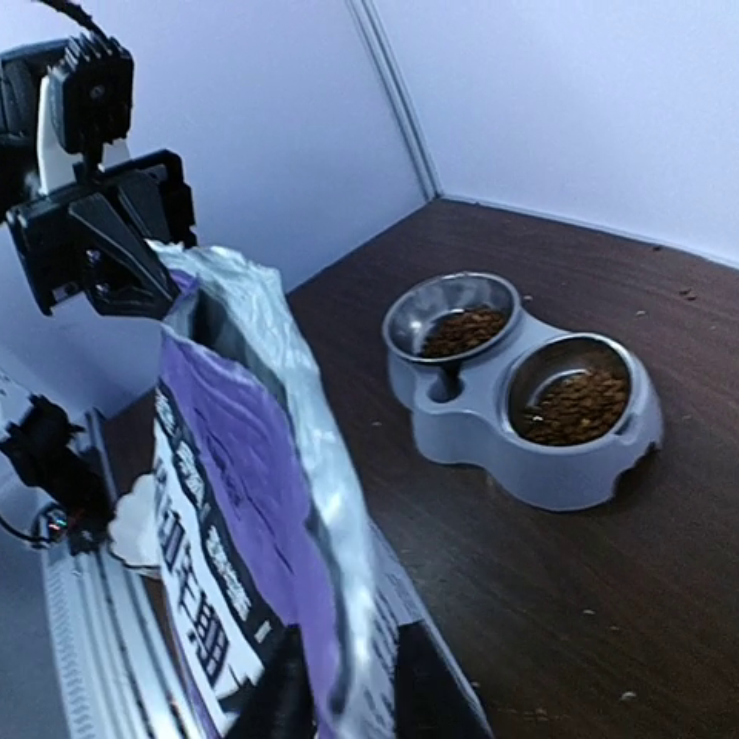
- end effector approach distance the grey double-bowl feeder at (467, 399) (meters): 0.317
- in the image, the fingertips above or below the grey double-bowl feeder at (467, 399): below
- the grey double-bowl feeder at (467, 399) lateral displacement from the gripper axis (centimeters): right: 9.8
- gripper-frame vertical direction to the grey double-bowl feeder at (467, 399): down
